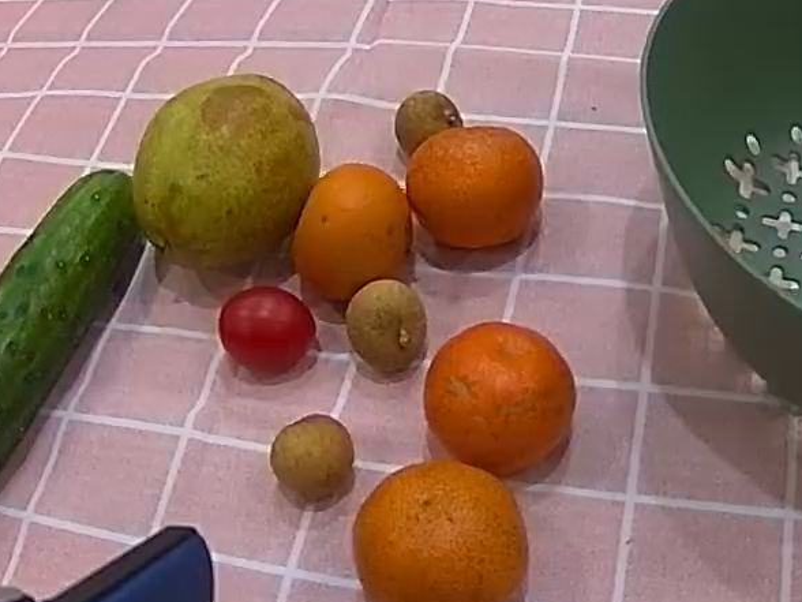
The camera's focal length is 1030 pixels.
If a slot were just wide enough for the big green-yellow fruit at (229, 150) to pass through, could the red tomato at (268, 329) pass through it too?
Yes.
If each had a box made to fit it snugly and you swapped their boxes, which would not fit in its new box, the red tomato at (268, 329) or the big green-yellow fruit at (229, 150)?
The big green-yellow fruit.
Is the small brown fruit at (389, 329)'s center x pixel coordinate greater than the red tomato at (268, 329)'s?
Yes.
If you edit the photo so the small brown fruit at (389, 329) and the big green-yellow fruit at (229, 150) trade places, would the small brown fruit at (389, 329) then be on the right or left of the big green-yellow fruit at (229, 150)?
Left.
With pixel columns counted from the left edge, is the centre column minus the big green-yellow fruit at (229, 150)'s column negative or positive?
Positive.
